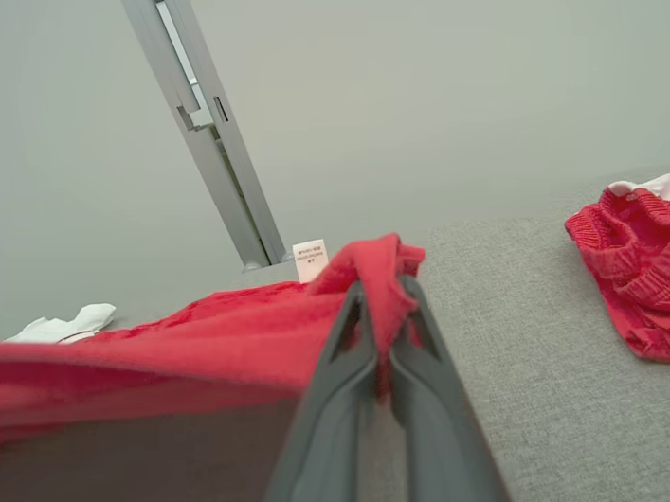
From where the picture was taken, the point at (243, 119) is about 68 centimetres away.
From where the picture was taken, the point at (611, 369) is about 23 centimetres away.
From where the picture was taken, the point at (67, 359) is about 10 centimetres away.
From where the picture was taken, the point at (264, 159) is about 71 centimetres away.
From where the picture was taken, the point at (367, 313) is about 9 centimetres away.
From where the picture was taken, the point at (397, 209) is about 74 centimetres away.
